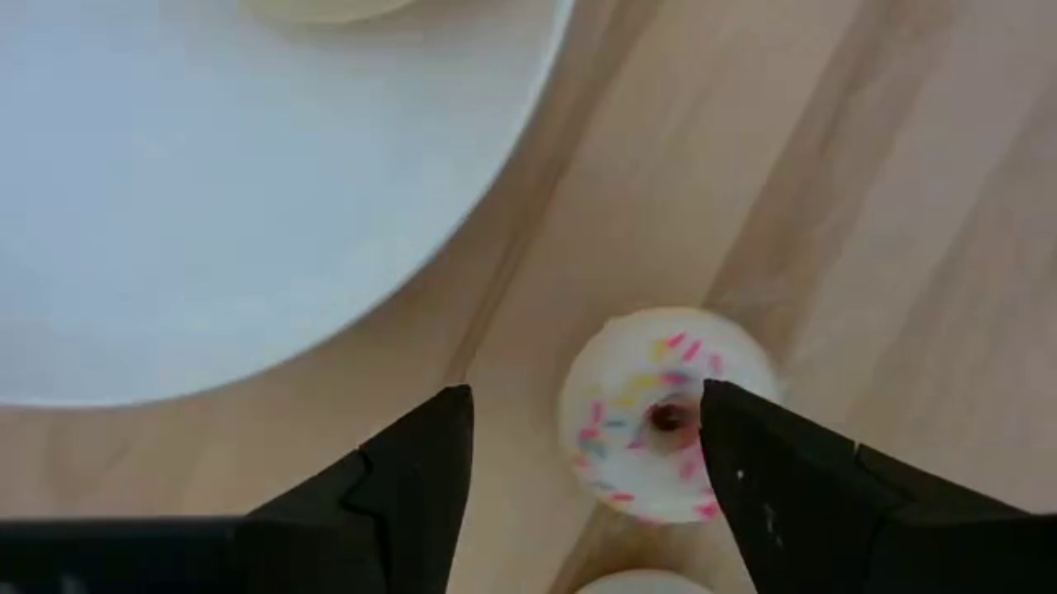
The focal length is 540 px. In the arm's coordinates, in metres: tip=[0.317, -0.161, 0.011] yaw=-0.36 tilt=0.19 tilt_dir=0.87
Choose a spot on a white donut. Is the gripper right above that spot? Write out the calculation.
White donut: pixel (644, 365)
Where the gripper would land: (573, 375)
Gap right in the image ≈ 0.014 m
Gap up in the image ≈ 0.004 m
Image right, in the arm's axes = (cos(yaw), sin(yaw)) = (cos(-0.36), sin(-0.36)) = (0.936, -0.352)
Image up, in the arm's axes = (-sin(yaw), cos(yaw)) = (0.352, 0.936)
Move = gap right × image right + gap up × image up = 0.014 × (0.936, -0.352) + 0.004 × (0.352, 0.936) = (0.015, -0.001) m
New position = tip + move = (0.317, -0.161) + (0.015, -0.001) = (0.332, -0.162) m
Length of the move = √(0.015² + (-0.001)²) = 0.015 m
Lined up (within 0.02 m)? 0.015 < 0.02, so yes
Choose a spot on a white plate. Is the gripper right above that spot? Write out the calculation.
White plate: pixel (251, 164)
Where the gripper would land: (573, 375)
Gap right in the image ≈ -0.069 m
Gap up in the image ≈ 0.048 m
Image right, in the arm's axes = (cos(yaw), sin(yaw)) = (cos(-0.36), sin(-0.36)) = (0.936, -0.352)
Image up, in the arm's axes = (-sin(yaw), cos(yaw)) = (0.352, 0.936)
Move = gap right × image right + gap up × image up = -0.069 × (0.936, -0.352) + 0.048 × (0.352, 0.936) = (-0.048, 0.069) m
New position = tip + move = (0.317, -0.161) + (-0.048, 0.069) = (0.269, -0.092) m
Length of the move = √((-0.048)² + 0.069²) = 0.084 m
Lined up (within 0.02 m)? 0.084 ≥ 0.02, so no
